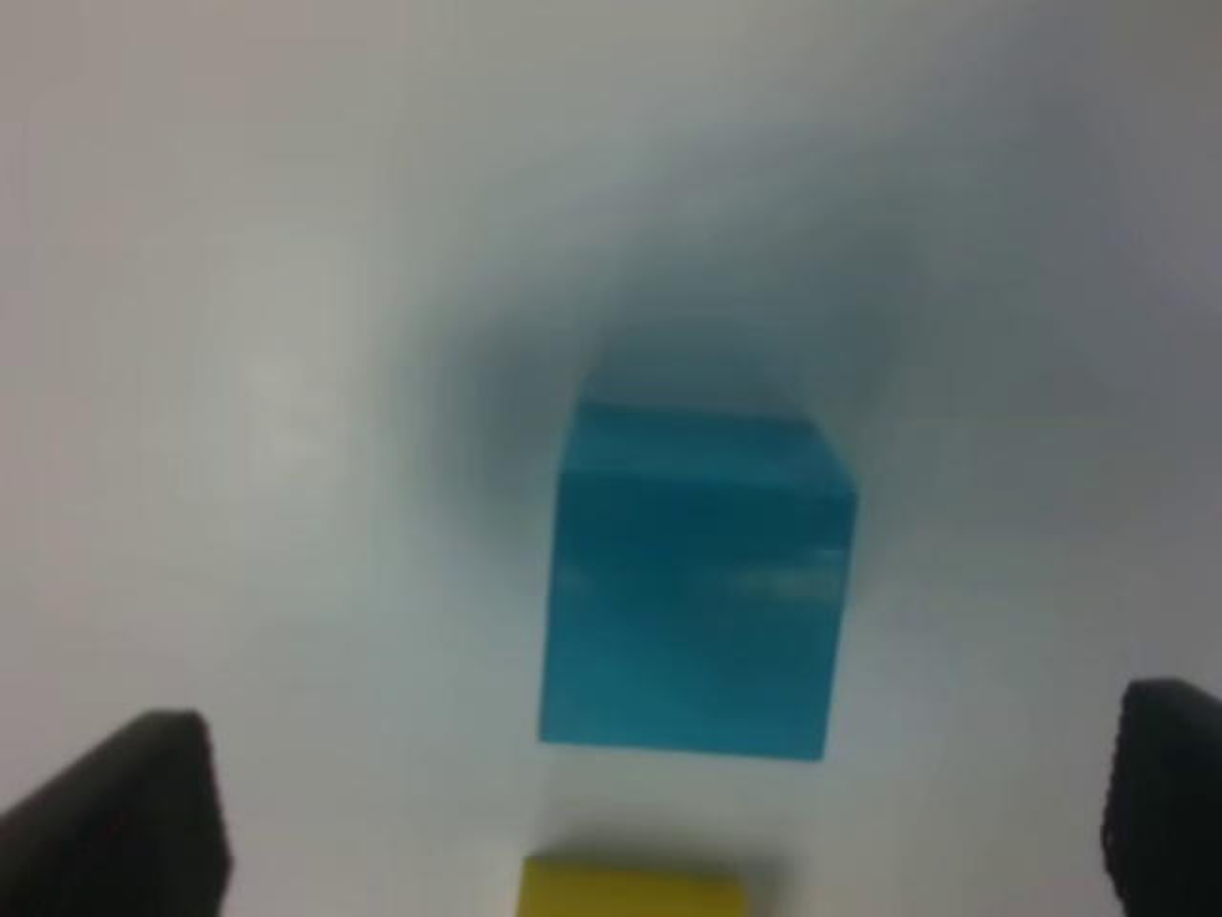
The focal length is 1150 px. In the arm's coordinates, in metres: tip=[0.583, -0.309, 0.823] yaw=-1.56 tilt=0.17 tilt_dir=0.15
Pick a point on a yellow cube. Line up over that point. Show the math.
Yellow cube: at (634, 891)
Going straight down, the gripper lands at: (647, 633)
Offset right in the image ≈ -0.002 m
Offset up in the image ≈ -0.063 m
Image right, in the arm's axes = (cos(yaw), sin(yaw)) = (cos(-1.56), sin(-1.56)) = (0.011, -1.000)
Image up, in the arm's axes = (-sin(yaw), cos(yaw)) = (1.000, 0.011)
Move = offset right · image right + offset up · image up = -0.002 · (0.011, -1.000) + (-0.063) · (1.000, 0.011) = (-0.063, 0.001) m
Goal = tip + move = (0.583, -0.309) + (-0.063, 0.001) = (0.520, -0.308) m
Distance to move = √((-0.063)² + 0.001²) = 0.063 m
Lined up to begin with (within 0.02 m)? 0.063 ≥ 0.02, so no
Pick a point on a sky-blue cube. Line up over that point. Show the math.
Sky-blue cube: at (699, 581)
Going straight down, the gripper lands at: (647, 633)
Offset right in the image ≈ 0.007 m
Offset up in the image ≈ 0.007 m
Image right, in the arm's axes = (cos(yaw), sin(yaw)) = (cos(-1.56), sin(-1.56)) = (0.011, -1.000)
Image up, in the arm's axes = (-sin(yaw), cos(yaw)) = (1.000, 0.011)
Move = offset right · image right + offset up · image up = 0.007 · (0.011, -1.000) + 0.007 · (1.000, 0.011) = (0.007, -0.007) m
Goal = tip + move = (0.583, -0.309) + (0.007, -0.007) = (0.590, -0.316) m
Distance to move = √(0.007² + (-0.007)²) = 0.010 m
Lined up to begin with (within 0.02 m)? 0.010 < 0.02, so yes
